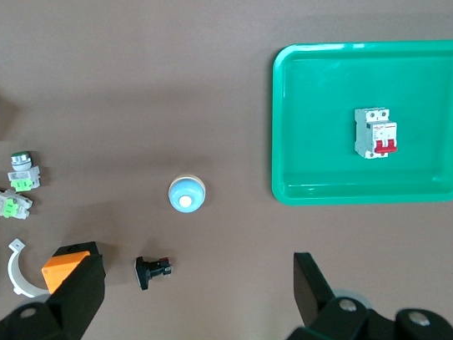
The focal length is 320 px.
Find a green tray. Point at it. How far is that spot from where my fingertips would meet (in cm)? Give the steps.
Where the fingertips would meet: pixel (198, 259), depth ≈ 16.4 cm
Green tray: pixel (430, 82), depth ≈ 52.4 cm
Forward = object depth - fingertip depth = 52.4 - 16.4 = 36.0 cm
Right of the fingertips ≈ 35.5 cm
Down from the fingertips ≈ -15.7 cm
Straight-line distance = sqrt(forward^2 + right^2 + down^2) = sqrt(36.0^2 + 35.5^2 + (-15.7)^2) = 52.9 cm
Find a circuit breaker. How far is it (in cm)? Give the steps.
Pixel: (376, 140)
Edge pixels: (356, 133), (396, 133)
Span in the image = 396 - 356 = 40 px
True span ≈ 6.1 cm
Distance from the camera = focal length * true span / span in the image = 320 * 6.1 / 40 = 48.8 cm
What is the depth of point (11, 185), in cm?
56.7
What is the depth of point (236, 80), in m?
0.524
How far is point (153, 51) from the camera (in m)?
0.512
